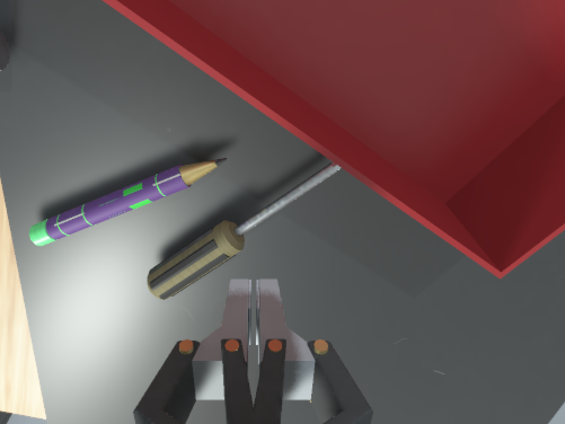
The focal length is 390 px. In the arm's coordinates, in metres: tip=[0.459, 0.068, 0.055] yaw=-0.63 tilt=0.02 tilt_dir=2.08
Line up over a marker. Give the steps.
Marker: pixel (121, 201)
Going straight down, the gripper lands at: (256, 202)
Gap right in the image ≈ -0.076 m
Gap up in the image ≈ 0.008 m
Image right, in the arm's axes = (cos(yaw), sin(yaw)) = (cos(-0.63), sin(-0.63)) = (0.808, -0.589)
Image up, in the arm's axes = (-sin(yaw), cos(yaw)) = (0.589, 0.808)
Move = gap right · image right + gap up · image up = -0.076 · (0.808, -0.589) + 0.008 · (0.589, 0.808) = (-0.057, 0.051) m
Goal = tip + move = (0.459, 0.068) + (-0.057, 0.051) = (0.402, 0.119) m
Length of the move = √((-0.057)² + 0.051²) = 0.076 m
Lined up already (within 0.02 m)? 0.076 ≥ 0.02, so no
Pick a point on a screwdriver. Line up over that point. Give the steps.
Screwdriver: pixel (219, 244)
Going straight down, the gripper lands at: (256, 202)
Gap right in the image ≈ -0.021 m
Gap up in the image ≈ -0.017 m
Image right, in the arm's axes = (cos(yaw), sin(yaw)) = (cos(-0.63), sin(-0.63)) = (0.808, -0.589)
Image up, in the arm's axes = (-sin(yaw), cos(yaw)) = (0.589, 0.808)
Move = gap right · image right + gap up · image up = -0.021 · (0.808, -0.589) + (-0.017) · (0.589, 0.808) = (-0.027, -0.001) m
Goal = tip + move = (0.459, 0.068) + (-0.027, -0.001) = (0.432, 0.067) m
Length of the move = √((-0.027)² + (-0.001)²) = 0.027 m
Lined up already (within 0.02 m)? 0.027 ≥ 0.02, so no
